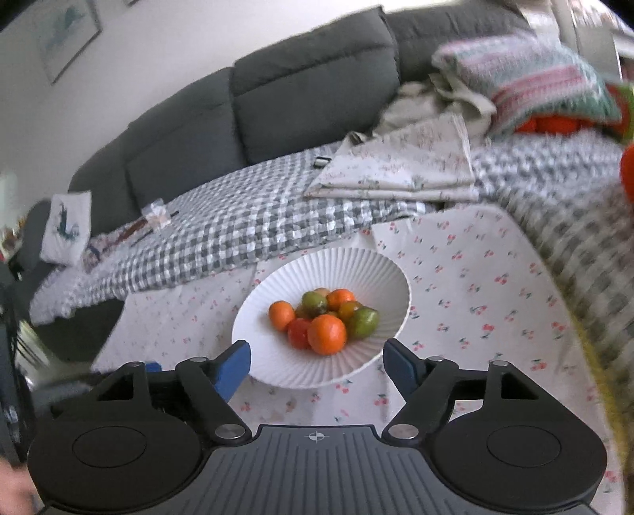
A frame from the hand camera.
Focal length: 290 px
Is the surface at (375, 111) nearer to the camera than the surface at (464, 224), or the other way round?
Answer:
It looks like the surface at (464, 224) is nearer.
Estimate depth: the surface at (477, 51). A rough figure will do.
Answer:
About 46 centimeters from the camera.
For this image, determine the depth of the surface at (200, 329). A rough figure will do.
Answer:
The surface at (200, 329) sits about 45 centimeters away.
